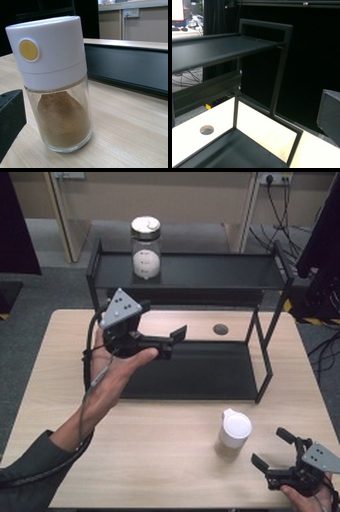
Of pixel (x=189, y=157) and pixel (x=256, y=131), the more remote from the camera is pixel (x=256, y=131).
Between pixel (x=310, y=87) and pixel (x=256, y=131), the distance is 53 cm.
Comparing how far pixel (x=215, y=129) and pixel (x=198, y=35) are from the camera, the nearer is pixel (x=215, y=129).
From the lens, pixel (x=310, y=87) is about 92 cm away.
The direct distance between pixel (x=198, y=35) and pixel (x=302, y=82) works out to 130 cm.
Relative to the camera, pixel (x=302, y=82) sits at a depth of 95 cm.
